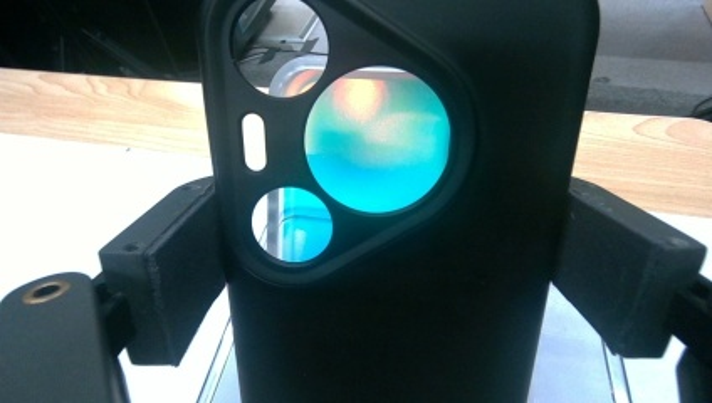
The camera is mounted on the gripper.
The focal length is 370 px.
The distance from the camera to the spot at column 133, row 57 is four feet.
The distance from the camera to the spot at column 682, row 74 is four feet.
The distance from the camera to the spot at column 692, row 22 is five feet.
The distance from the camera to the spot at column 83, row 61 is four feet.
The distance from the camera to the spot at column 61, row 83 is one foot.
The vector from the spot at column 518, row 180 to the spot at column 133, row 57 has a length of five feet.
